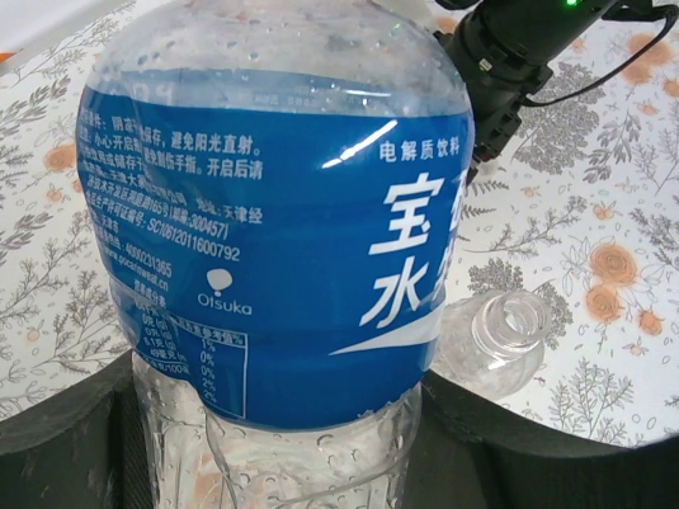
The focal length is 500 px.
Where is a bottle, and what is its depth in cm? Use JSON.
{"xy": [274, 135], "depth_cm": 5.6}
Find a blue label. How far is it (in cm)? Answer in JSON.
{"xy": [274, 244], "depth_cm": 6.0}
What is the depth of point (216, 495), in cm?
9.1
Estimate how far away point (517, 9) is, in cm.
27.1
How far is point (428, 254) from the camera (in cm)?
6.8
